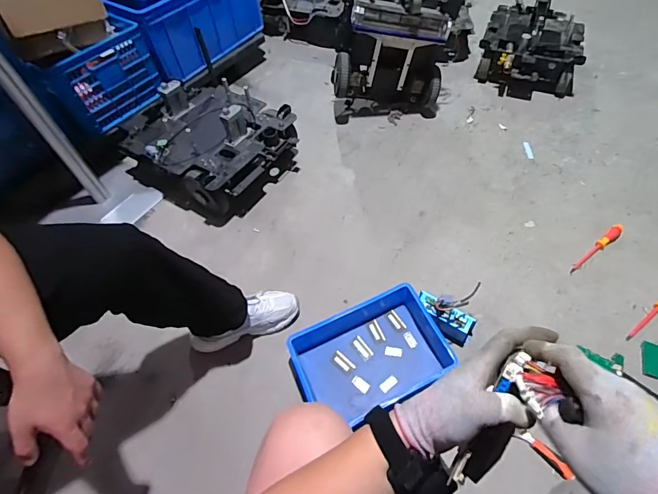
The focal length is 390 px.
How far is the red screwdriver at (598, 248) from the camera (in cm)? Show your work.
Opposite edges: (572, 273), (621, 225)
True size parallel to the image plane ≈ 22.0 cm
Size in the image = √((621 - 572)² + (273 - 225)²) = 69 px
Depth = focal length · true size / size in the image = 390 · 22.0 / 69 = 124.3 cm
